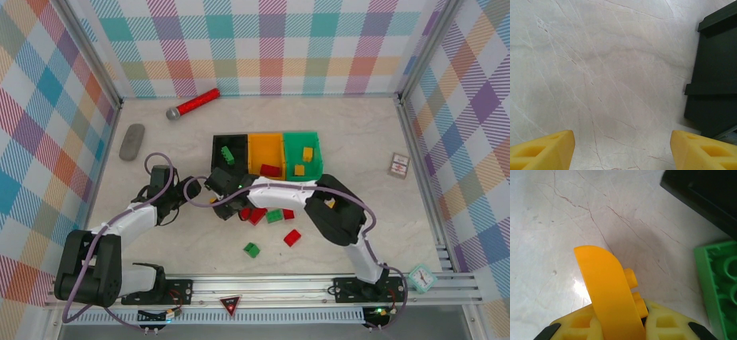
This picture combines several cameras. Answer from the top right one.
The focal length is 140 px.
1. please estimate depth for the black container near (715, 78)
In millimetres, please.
approx. 147 millimetres
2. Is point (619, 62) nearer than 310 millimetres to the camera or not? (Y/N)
Y
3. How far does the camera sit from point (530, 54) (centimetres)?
approx. 10.5 centimetres
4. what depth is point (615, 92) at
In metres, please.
approx. 0.132 metres
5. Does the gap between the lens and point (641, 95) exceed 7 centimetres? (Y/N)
Y
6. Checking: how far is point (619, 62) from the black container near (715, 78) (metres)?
approx. 0.105 metres
